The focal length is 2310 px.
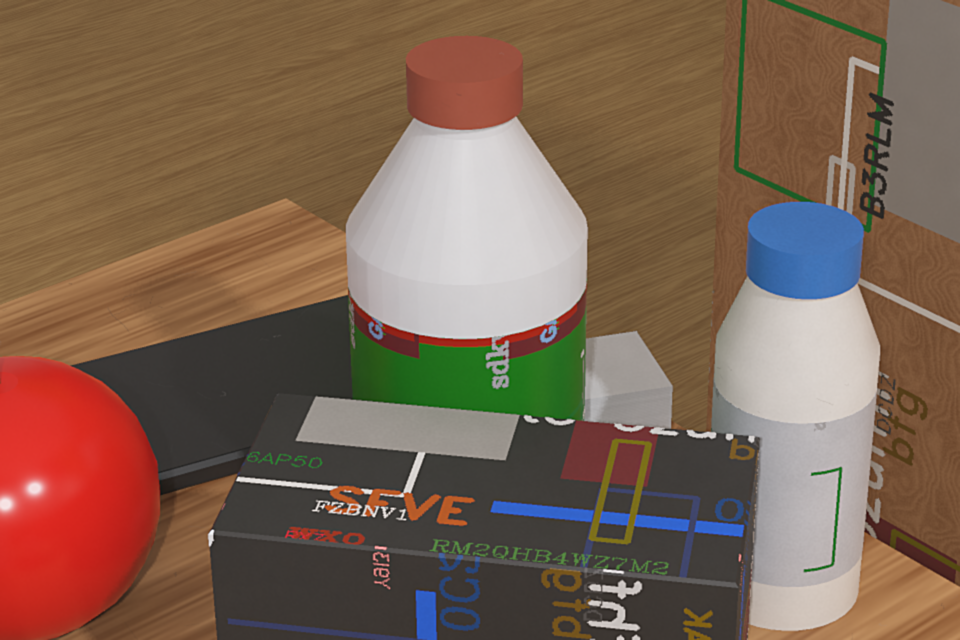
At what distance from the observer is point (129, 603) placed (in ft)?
2.149

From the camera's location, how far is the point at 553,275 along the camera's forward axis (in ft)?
1.955

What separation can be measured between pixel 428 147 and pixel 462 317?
0.146 ft

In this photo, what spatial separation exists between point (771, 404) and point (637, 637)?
0.296 ft

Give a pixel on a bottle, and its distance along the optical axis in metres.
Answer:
(802, 408), 0.605 metres

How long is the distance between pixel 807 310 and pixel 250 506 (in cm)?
15.3

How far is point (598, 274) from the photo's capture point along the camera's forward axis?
2.523 m

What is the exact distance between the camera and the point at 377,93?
9.646 ft

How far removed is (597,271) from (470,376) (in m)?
1.934

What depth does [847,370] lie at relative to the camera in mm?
604

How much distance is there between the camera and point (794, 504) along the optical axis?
0.620 metres

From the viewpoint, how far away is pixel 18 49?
3.073 metres

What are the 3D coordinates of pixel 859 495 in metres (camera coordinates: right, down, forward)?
(0.104, 0.048, 0.629)

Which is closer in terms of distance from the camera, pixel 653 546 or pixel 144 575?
pixel 653 546

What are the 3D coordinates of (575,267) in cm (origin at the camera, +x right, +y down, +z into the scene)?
(2.5, -1.4, 60.4)

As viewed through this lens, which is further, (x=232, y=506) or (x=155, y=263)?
(x=155, y=263)

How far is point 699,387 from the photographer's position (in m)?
2.318
